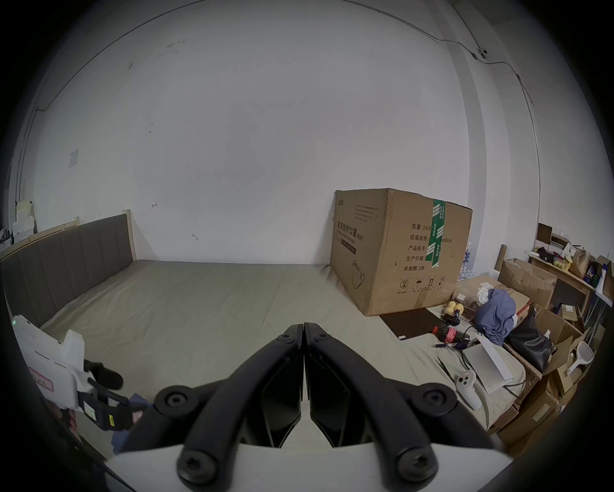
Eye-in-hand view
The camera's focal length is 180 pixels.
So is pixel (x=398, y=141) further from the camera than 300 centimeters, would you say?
Nope

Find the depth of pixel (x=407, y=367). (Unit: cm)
40.5 centimeters

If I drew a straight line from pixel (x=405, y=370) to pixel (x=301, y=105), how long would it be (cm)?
140.3 centimeters

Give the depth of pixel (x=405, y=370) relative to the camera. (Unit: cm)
39.7 centimeters

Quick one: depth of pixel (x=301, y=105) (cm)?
93.6 centimeters

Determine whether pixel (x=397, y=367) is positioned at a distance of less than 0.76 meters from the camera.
Yep

